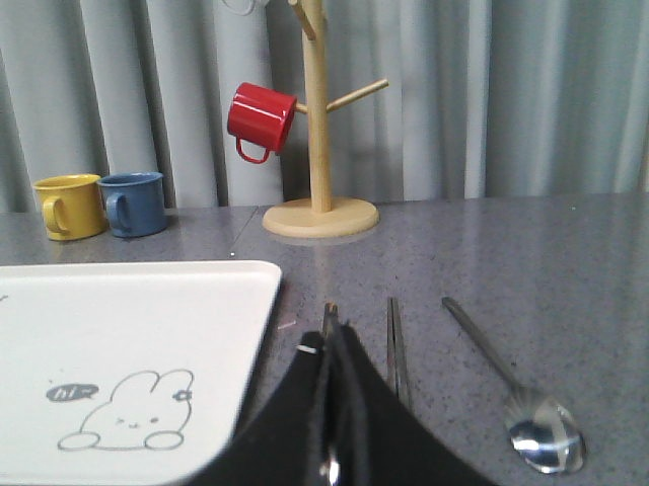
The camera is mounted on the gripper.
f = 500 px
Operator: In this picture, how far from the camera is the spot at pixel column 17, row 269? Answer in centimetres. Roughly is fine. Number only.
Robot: 49
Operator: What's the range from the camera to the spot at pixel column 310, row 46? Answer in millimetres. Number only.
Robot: 567
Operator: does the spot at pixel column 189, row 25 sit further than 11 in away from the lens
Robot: yes
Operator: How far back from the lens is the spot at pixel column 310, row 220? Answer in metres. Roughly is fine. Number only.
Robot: 0.61
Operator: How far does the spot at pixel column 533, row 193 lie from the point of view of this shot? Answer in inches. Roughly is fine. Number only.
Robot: 28
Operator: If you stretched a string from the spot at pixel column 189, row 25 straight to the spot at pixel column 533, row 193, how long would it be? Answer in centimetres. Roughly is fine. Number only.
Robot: 54
